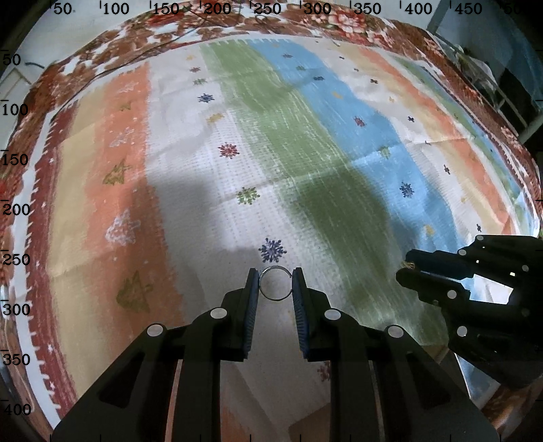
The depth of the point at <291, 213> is 0.195 metres.
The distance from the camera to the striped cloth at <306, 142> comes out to 0.231 metres.
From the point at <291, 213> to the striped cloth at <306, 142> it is 0.095 metres.
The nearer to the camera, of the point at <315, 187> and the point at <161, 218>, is the point at <161, 218>.
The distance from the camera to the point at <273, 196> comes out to 0.199 metres.
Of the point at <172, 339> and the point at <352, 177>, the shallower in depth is the point at <172, 339>.
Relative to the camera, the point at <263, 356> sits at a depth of 0.143 metres.
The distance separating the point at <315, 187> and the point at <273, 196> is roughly 0.046 metres.
